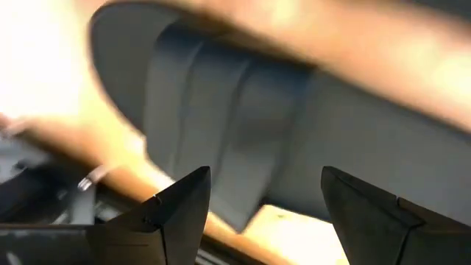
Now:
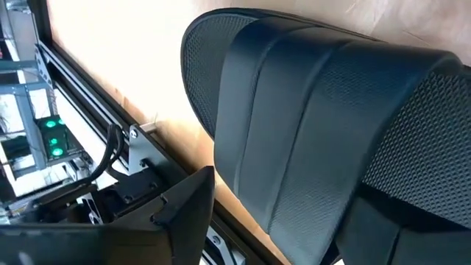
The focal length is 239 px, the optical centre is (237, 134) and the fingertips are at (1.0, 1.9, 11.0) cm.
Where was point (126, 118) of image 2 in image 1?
out of view
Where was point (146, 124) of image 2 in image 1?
[11, 126]
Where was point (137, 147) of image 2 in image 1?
[6, 152]
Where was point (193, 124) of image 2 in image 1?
[69, 118]
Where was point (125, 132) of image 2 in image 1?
out of view
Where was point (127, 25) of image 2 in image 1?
out of view
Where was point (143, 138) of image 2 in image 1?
[13, 140]
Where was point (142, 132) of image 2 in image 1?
[11, 135]
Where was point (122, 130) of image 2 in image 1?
out of view
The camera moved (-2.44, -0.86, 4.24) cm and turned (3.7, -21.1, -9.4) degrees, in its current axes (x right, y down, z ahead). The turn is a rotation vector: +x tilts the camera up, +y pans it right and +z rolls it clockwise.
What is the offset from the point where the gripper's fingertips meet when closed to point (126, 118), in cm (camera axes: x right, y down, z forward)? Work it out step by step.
In image 1: out of view, so can't triangulate
Depth by eye ≈ 32.1 cm
Right of the camera ≈ -15.1 cm
Down from the camera ≈ -2.2 cm
From the fingertips = (right, down, depth) − fingertips = (-15.1, -2.2, 32.1) − (1.0, 1.9, 11.0) = (-16.1, -4.1, 21.1) cm
Between the fingers? no
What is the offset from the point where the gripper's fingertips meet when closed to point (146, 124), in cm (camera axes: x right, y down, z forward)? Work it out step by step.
In image 1: (11, 126)
Lens distortion: small
With the camera's turn undone = (11, 126) rotated by (-3.7, 21.1, 9.4) degrees = (141, 119)
Disparity in x = 141 − 146 = -5 px, too small to triangulate
Depth by eye ≈ 28.8 cm
Right of the camera ≈ -11.1 cm
Down from the camera ≈ -1.3 cm
From the fingertips = (right, down, depth) − fingertips = (-11.1, -1.3, 28.8) − (1.0, 1.9, 11.0) = (-12.1, -3.2, 17.8) cm
Between the fingers? no
